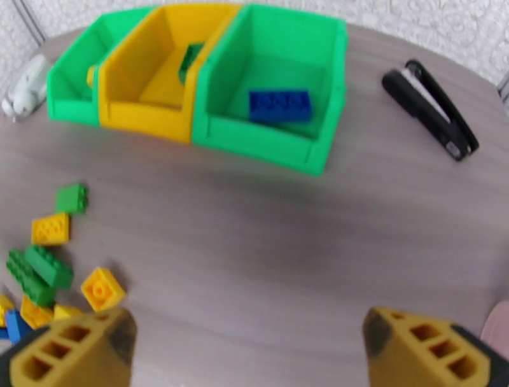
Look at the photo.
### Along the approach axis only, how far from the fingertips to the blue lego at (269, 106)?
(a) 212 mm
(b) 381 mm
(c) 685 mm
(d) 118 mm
a

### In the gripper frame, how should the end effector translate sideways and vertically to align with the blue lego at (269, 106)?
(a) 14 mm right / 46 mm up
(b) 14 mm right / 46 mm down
a

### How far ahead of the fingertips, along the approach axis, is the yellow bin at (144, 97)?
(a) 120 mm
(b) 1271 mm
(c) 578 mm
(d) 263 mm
d

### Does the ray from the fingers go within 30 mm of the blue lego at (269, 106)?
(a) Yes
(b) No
b

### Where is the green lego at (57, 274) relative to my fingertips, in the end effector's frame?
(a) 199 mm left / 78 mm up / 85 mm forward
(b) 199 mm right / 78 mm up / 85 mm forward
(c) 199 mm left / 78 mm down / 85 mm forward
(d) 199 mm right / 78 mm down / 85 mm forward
c

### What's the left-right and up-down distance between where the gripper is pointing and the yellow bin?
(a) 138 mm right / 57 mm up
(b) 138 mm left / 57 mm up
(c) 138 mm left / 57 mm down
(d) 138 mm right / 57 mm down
b

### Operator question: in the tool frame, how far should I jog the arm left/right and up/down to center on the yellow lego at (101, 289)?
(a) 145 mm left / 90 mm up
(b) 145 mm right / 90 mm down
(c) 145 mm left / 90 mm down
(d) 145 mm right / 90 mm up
c

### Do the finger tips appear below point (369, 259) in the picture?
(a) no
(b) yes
b

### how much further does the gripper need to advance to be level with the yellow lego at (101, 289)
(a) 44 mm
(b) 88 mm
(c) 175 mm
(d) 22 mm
b

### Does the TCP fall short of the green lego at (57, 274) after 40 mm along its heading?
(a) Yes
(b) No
a

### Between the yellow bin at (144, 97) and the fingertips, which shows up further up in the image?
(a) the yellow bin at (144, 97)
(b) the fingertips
a

